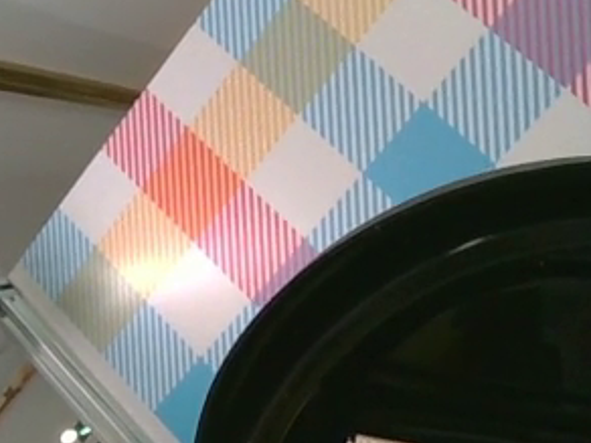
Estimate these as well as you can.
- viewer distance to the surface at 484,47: 74.7 cm
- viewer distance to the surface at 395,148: 77.4 cm
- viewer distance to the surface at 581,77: 72.2 cm
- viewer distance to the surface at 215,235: 83.7 cm
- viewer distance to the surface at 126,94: 306.4 cm
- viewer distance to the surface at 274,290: 81.8 cm
